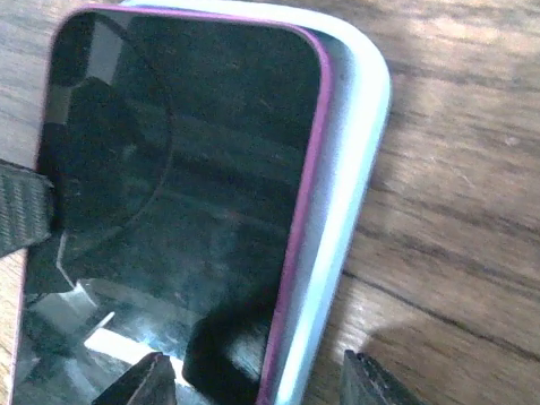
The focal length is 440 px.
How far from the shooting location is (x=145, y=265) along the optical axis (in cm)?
10.4

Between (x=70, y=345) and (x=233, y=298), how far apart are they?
0.055 m

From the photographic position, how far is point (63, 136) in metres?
0.112

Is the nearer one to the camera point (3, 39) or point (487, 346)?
point (487, 346)

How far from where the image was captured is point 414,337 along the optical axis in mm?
90

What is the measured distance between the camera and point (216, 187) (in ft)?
0.313

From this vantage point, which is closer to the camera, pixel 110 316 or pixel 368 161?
pixel 368 161

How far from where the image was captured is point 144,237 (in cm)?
10.4

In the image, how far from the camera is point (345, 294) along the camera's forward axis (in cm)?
9.7

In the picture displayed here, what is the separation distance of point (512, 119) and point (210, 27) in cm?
6.1

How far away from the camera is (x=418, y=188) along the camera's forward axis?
89 millimetres

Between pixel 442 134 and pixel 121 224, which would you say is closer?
pixel 442 134

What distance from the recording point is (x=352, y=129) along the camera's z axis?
3.40 inches

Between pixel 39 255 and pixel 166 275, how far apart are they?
0.043m

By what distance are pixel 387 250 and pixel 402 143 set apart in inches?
0.87

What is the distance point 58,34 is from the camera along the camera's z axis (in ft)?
0.359

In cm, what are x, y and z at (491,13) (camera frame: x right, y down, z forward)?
(4.0, -3.4, 8.1)

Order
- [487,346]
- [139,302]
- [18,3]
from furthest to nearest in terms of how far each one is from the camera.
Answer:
[18,3], [139,302], [487,346]

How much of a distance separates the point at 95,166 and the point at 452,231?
0.274 feet

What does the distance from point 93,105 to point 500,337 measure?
103mm

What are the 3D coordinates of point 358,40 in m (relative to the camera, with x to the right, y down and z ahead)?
(0.017, -0.032, 0.088)

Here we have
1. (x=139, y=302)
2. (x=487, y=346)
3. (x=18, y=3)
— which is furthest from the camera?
(x=18, y=3)

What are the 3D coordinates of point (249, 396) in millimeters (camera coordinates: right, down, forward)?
(-4, 42, 93)
